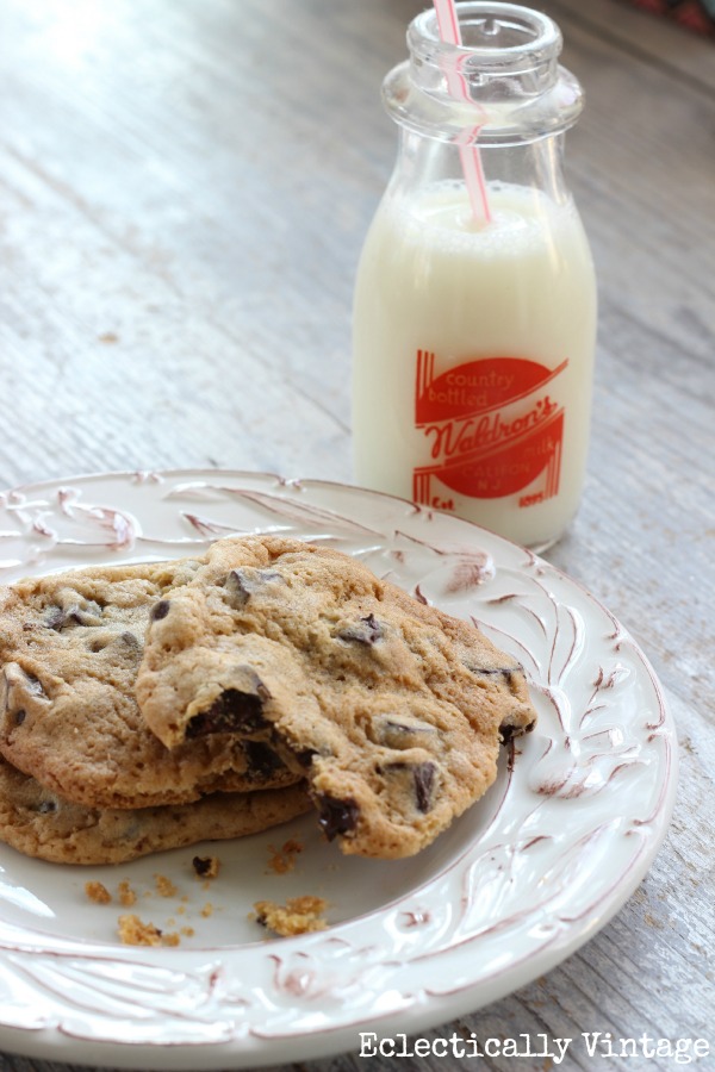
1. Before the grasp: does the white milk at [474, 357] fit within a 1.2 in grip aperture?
no
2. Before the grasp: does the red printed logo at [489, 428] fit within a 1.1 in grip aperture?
no
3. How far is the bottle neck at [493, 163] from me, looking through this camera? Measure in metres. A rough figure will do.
0.51
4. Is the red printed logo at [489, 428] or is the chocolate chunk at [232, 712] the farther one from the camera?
red printed logo
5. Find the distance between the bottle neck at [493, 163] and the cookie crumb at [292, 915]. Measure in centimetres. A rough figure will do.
20
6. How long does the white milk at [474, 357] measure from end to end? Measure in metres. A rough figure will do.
0.09
